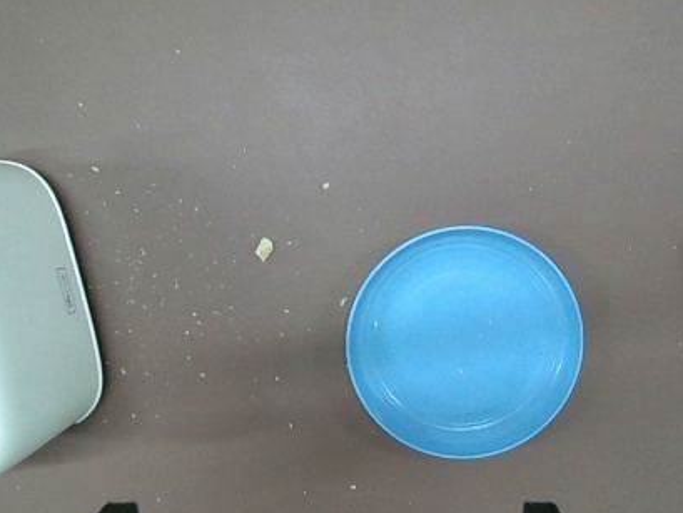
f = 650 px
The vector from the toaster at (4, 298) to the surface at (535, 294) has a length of 40.1 cm.
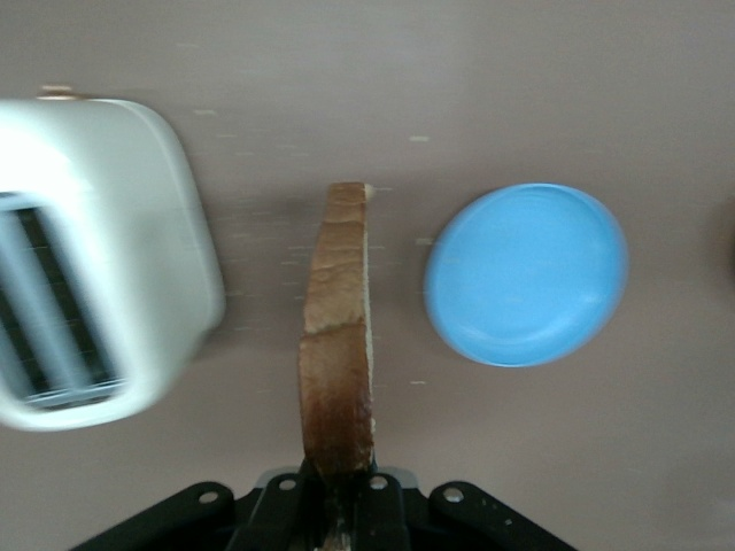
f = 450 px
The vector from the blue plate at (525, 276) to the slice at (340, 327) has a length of 38.5 cm.
